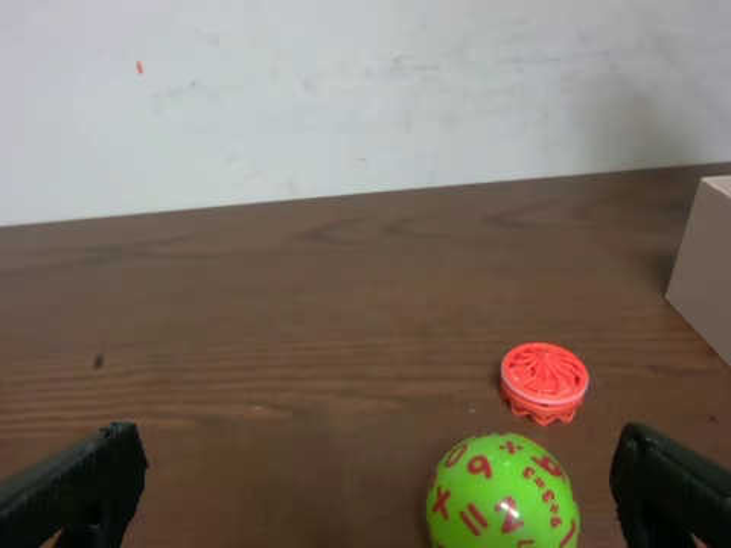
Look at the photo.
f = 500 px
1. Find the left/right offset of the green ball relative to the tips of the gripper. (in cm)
5 centimeters right
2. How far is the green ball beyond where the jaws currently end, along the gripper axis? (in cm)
Approximately 7 centimeters
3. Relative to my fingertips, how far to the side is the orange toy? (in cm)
11 centimeters right
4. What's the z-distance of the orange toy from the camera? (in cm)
Approximately 30 centimeters
